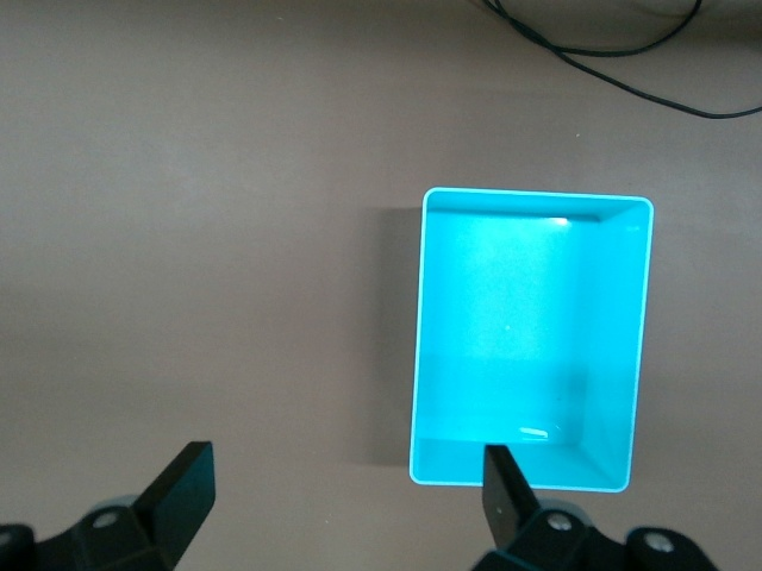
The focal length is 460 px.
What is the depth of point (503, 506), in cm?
12.4
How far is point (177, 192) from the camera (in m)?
0.580
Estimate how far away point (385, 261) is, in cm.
58.4
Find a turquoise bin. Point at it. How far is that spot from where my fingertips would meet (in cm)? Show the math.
Where the fingertips would meet: pixel (353, 454), depth ~ 16.4 cm
Turquoise bin: pixel (532, 286), depth ~ 58.3 cm
Ahead = object depth - fingertip depth = 58.3 - 16.4 = 41.9 cm
Right of the fingertips ~ 19.9 cm
Down from the fingertips ~ -6.1 cm
Straight-line distance = sqrt(ahead**2 + right**2 + down**2) = sqrt(41.9**2 + 19.9**2 + (-6.1)**2) = 46.8 cm
